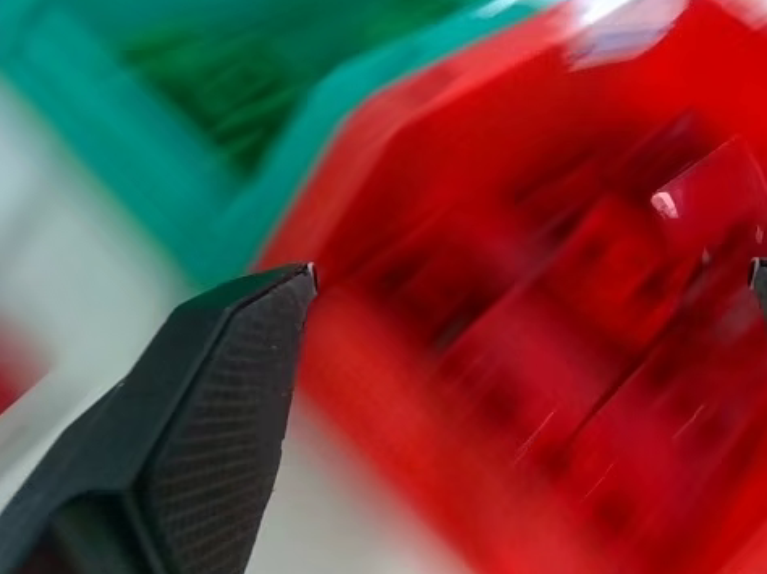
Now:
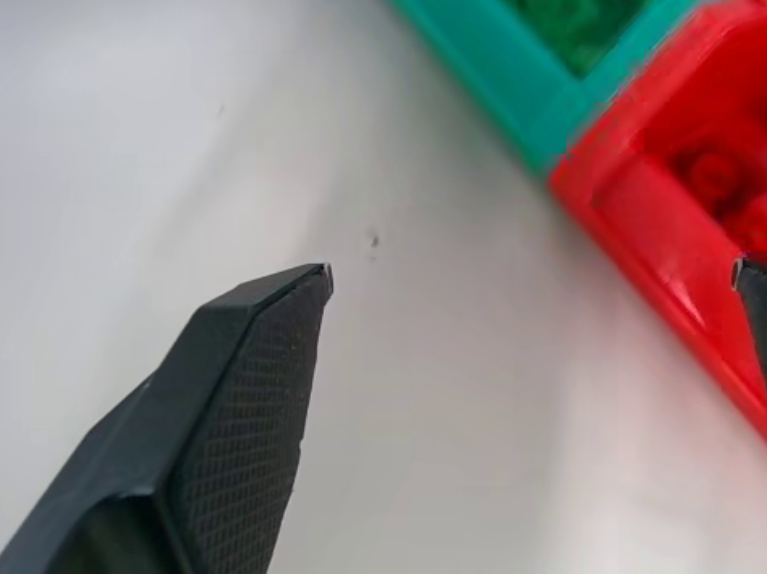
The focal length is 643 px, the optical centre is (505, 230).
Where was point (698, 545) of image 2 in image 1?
out of view
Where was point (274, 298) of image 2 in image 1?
on the gripper
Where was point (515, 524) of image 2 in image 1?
out of view
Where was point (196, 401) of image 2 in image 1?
on the gripper
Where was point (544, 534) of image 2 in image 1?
out of view
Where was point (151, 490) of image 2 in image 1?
on the gripper
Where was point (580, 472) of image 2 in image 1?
out of view
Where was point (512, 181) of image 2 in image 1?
hidden
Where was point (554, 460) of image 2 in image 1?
out of view
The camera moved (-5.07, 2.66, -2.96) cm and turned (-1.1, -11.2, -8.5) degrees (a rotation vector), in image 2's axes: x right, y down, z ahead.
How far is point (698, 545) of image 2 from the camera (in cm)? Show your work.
Match in image 1: out of view, so can't triangulate
Depth by eye ≈ 16.6 cm
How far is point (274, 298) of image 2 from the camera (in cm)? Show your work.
Match in image 1: it moves with the camera, so can't triangulate
Depth by eye ≈ 8.1 cm
